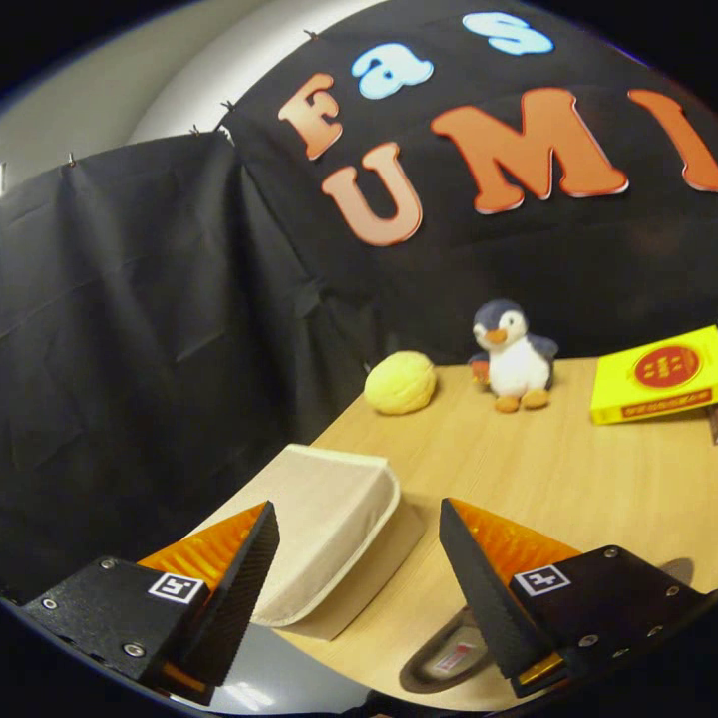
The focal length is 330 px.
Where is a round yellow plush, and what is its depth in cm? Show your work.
Location: (404, 377)
Edges: (365, 382), (435, 382)
Span in pixels = 435 - 365 = 70 px
Actual span: about 16.0 cm
Distance from the camera = focal length * actual span / span in pixels = 330 * 16.0 / 70 = 75.4 cm
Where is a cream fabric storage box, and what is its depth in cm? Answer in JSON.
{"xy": [350, 530], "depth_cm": 29.7}
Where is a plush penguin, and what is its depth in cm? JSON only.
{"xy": [515, 362], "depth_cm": 57.9}
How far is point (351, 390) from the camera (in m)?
1.31
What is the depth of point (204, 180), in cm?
92.4
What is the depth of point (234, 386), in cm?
100.0
